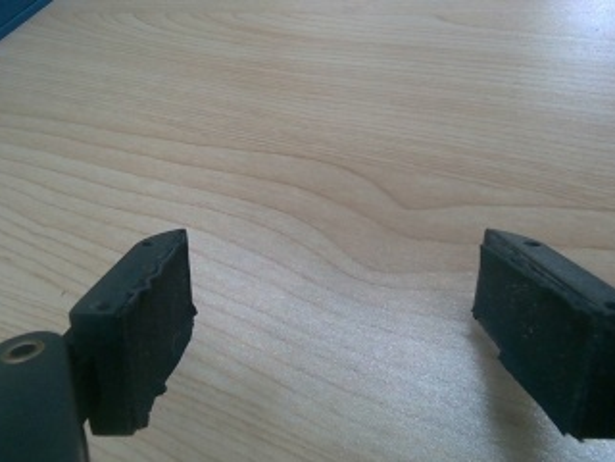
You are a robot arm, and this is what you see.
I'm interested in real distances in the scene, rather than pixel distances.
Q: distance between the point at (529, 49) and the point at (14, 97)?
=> 27.7 centimetres.
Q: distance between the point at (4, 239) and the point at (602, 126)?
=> 22.8 centimetres.
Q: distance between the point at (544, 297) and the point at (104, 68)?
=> 25.6 centimetres.
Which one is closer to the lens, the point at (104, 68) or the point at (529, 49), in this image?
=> The point at (529, 49).
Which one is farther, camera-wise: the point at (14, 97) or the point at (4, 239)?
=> The point at (14, 97).
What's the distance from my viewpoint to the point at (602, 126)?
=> 13.7 centimetres.
